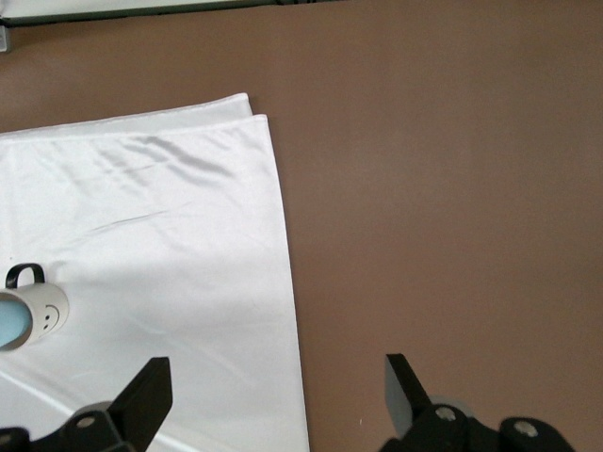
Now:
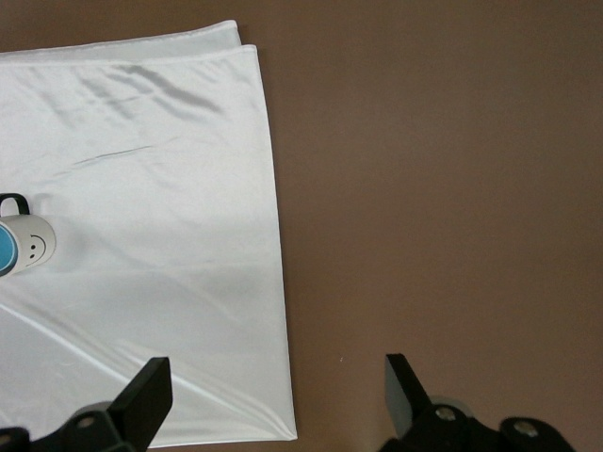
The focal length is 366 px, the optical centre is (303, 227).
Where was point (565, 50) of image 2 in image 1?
[557, 109]
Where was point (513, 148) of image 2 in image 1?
[518, 200]
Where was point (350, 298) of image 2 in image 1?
[367, 355]
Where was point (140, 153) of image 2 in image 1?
[155, 218]
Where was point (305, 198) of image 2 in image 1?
[318, 256]
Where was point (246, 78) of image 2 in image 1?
[257, 145]
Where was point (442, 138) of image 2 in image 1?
[448, 194]
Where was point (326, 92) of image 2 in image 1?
[334, 155]
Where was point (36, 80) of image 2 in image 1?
[56, 153]
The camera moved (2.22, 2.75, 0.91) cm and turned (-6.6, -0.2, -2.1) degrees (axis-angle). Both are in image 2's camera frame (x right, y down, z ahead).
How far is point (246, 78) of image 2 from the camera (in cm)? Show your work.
Same point in image 1: (257, 145)
Lens distortion: small
Corrected for the turn = (257, 145) rotated by (6.6, 0.2, 2.1) degrees = (261, 98)
Disparity in y = 98 − 78 = 20 px
Pixels from centre = 98 − 227 = -129 px
Depth = (focal length × move down − pixels from centre × move ahead) ÷ disparity = (366 × 2.75 − (-129) × 0.91) ÷ 20 = (1006.5 − (-117.39)) ÷ 20 = 1123.89 ÷ 20 = 56.2 cm
